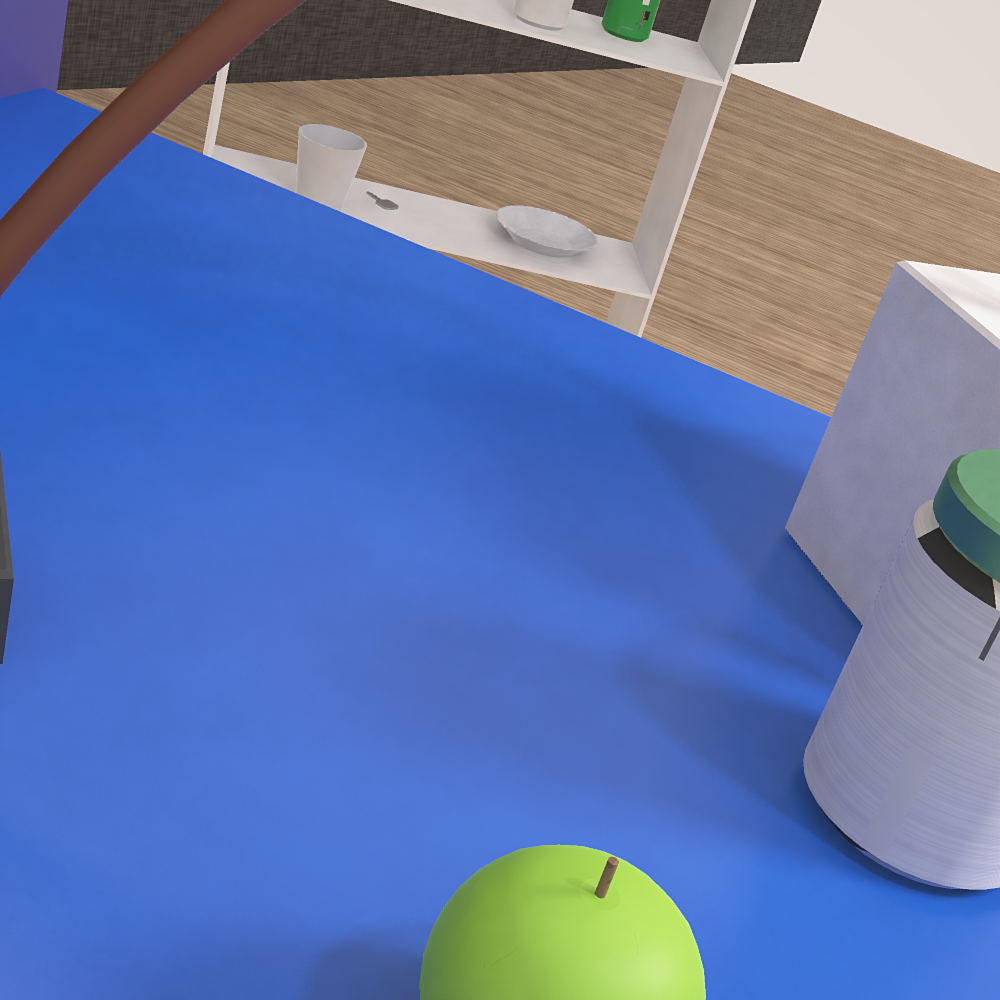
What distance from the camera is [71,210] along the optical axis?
1.408ft

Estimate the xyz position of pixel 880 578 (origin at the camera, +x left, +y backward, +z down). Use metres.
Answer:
(-0.143, -0.587, 0.030)

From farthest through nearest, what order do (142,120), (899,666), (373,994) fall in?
(899,666)
(142,120)
(373,994)

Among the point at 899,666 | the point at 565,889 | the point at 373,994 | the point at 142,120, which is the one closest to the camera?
the point at 565,889

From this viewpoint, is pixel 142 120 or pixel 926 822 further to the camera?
pixel 926 822

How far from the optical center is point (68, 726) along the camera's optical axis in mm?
433

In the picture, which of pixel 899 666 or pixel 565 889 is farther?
pixel 899 666

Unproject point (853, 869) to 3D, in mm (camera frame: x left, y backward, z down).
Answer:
(-107, -471, 112)

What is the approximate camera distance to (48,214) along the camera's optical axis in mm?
425

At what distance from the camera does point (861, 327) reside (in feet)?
10.389

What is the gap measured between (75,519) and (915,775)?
0.922 ft

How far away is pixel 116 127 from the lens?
42.3cm

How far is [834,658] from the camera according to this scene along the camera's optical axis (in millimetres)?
573

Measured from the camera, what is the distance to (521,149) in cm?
359.5

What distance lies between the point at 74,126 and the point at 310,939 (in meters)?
0.569

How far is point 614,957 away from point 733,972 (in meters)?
0.101

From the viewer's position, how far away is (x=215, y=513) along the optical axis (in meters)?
0.546

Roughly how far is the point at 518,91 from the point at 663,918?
3851 mm

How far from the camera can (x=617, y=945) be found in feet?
1.095

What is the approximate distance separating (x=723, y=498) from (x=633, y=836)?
0.763 feet

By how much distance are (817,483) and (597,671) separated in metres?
0.154

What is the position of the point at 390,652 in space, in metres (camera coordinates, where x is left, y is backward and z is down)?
(0.035, -0.503, 0.049)

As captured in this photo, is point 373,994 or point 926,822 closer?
point 373,994
